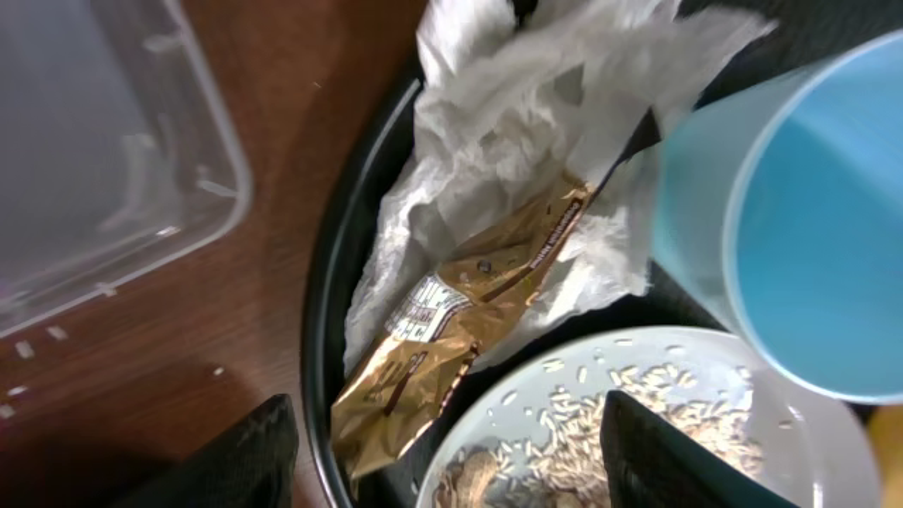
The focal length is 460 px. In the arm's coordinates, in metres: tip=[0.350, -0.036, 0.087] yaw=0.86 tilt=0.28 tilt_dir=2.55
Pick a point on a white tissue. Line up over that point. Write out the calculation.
White tissue: at (541, 93)
Spot straight below the gripper: (456, 319)
Gap right in the image: about 0.026 m
Gap up in the image: about 0.074 m
Image right, in the arm's axes = (cos(yaw), sin(yaw)) = (cos(0.86), sin(0.86)) = (0.652, 0.758)
Image up, in the arm's axes = (-sin(yaw), cos(yaw)) = (-0.758, 0.652)
Move = gap right * image right + gap up * image up = 0.026 * (0.652, 0.758) + 0.074 * (-0.758, 0.652) = (-0.039, 0.068) m
Target = tip + move = (0.350, -0.036) + (-0.039, 0.068) = (0.311, 0.032) m
Distance to move = sqrt((-0.039)^2 + 0.068^2) = 0.078 m
Lined up to begin with (within 0.02 m)? 0.078 >= 0.02, so no
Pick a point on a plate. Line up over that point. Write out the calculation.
Plate: at (820, 470)
Spot straight below the gripper: (456, 319)
Gap right in the image: about 0.155 m
Gap up in the image: about -0.074 m
Image right, in the arm's axes = (cos(yaw), sin(yaw)) = (cos(0.86), sin(0.86)) = (0.652, 0.758)
Image up, in the arm's axes = (-sin(yaw), cos(yaw)) = (-0.758, 0.652)
Move = gap right * image right + gap up * image up = 0.155 * (0.652, 0.758) + (-0.074) * (-0.758, 0.652) = (0.157, 0.069) m
Target = tip + move = (0.350, -0.036) + (0.157, 0.069) = (0.507, 0.033) m
Distance to move = sqrt(0.157^2 + 0.069^2) = 0.171 m
Lined up to begin with (within 0.02 m)? 0.171 >= 0.02, so no
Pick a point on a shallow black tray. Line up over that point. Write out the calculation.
Shallow black tray: at (826, 27)
Spot straight below the gripper: (456, 319)
Gap right in the image: about 0.132 m
Gap up in the image: about 0.102 m
Image right, in the arm's axes = (cos(yaw), sin(yaw)) = (cos(0.86), sin(0.86)) = (0.652, 0.758)
Image up, in the arm's axes = (-sin(yaw), cos(yaw)) = (-0.758, 0.652)
Move = gap right * image right + gap up * image up = 0.132 * (0.652, 0.758) + 0.102 * (-0.758, 0.652) = (0.009, 0.167) m
Target = tip + move = (0.350, -0.036) + (0.009, 0.167) = (0.359, 0.131) m
Distance to move = sqrt(0.009^2 + 0.167^2) = 0.167 m
Lined up to begin with (within 0.02 m)? 0.167 >= 0.02, so no
